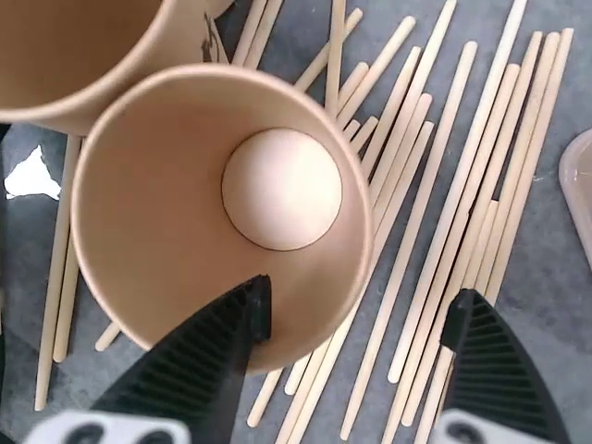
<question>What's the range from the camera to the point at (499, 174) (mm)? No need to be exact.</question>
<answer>approximately 196 millimeters</answer>
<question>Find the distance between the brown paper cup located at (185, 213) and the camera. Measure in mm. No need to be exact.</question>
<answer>approximately 155 millimeters</answer>
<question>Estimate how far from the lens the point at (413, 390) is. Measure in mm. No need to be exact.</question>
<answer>approximately 204 millimeters</answer>
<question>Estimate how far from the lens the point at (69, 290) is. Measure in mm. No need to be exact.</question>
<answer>approximately 193 millimeters</answer>
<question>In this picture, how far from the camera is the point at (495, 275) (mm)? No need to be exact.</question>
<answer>approximately 198 millimeters</answer>
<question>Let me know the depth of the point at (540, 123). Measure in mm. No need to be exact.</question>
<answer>approximately 190 millimeters</answer>
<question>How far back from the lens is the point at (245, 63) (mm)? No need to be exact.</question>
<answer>approximately 183 millimeters</answer>
